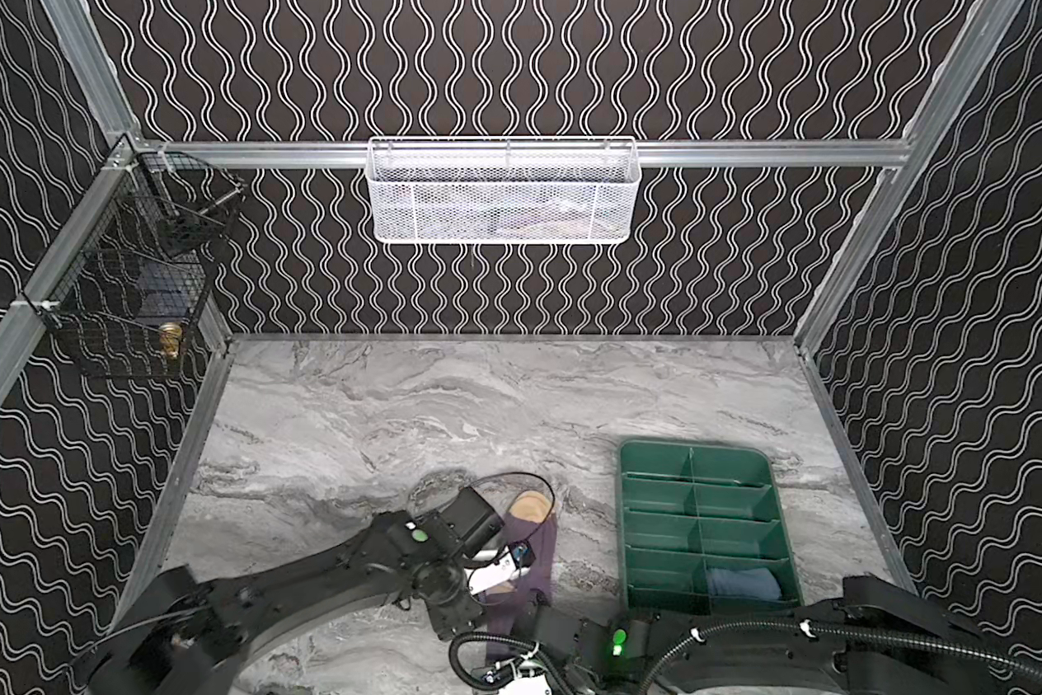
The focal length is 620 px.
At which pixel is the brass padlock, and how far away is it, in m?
(170, 331), 0.837 m
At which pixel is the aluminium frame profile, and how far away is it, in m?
(115, 105), 0.877 m
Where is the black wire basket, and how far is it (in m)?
(129, 299), 0.948 m
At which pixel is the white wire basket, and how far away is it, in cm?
(413, 190), 87.1 cm
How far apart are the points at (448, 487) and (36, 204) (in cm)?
68.1
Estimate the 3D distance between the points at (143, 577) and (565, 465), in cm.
69.8
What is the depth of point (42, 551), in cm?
76.7
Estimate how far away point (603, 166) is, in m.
0.943
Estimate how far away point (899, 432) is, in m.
0.982
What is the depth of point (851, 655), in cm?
45.6
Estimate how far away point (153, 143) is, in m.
0.936
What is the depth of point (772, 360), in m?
1.191
